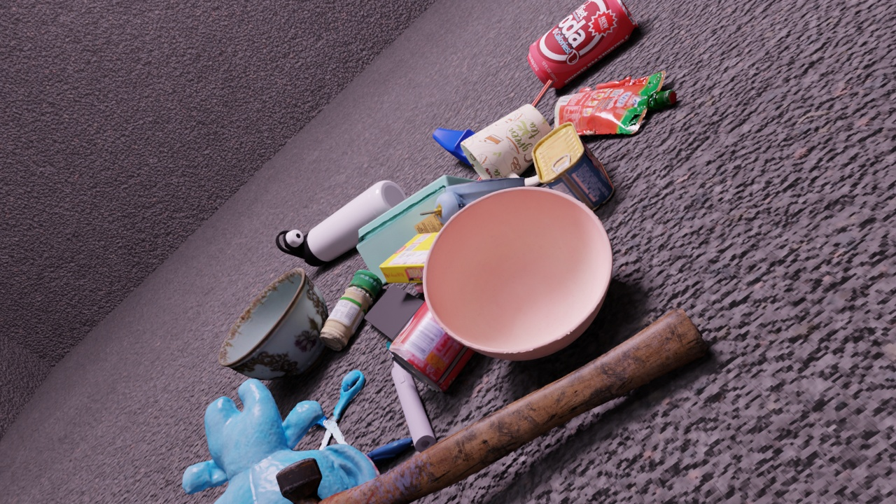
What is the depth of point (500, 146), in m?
0.754
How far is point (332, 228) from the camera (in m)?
1.017
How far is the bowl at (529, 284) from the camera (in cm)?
53.5
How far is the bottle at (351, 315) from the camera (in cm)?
84.1
